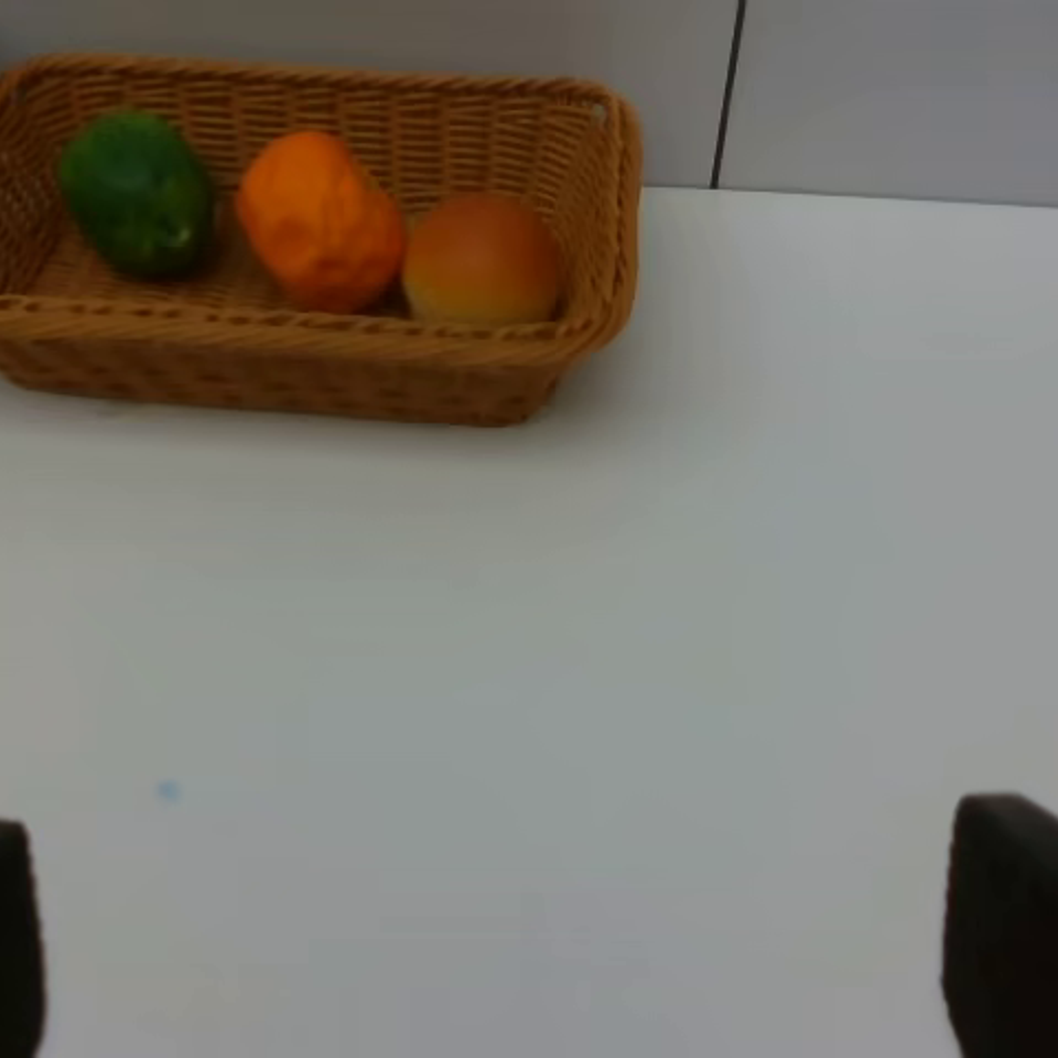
[request] Splitting the image down the middle and listing items per half, on which half's list, left or right, does the tan basket seen at (252, 366) appear?
[reply] Left
[request] After flipping this image so left swaps with right, is the fruit seen at (137, 190) on the right or left?
[reply] Right
[request] If only a small saucer is free to put one down on, which would fit on it more easily, the tan basket seen at (252, 366) or the fruit seen at (137, 190)?
[reply] The fruit
[request] Would recording the width of the tan basket seen at (252, 366) in place of the width of the fruit seen at (137, 190) underestimate or overestimate the true width of the fruit seen at (137, 190)?
[reply] Overestimate
[request] Which side should I shove the fruit seen at (137, 190) from, left or right, so it slides out of the frame across the closer side edge?
[reply] Right
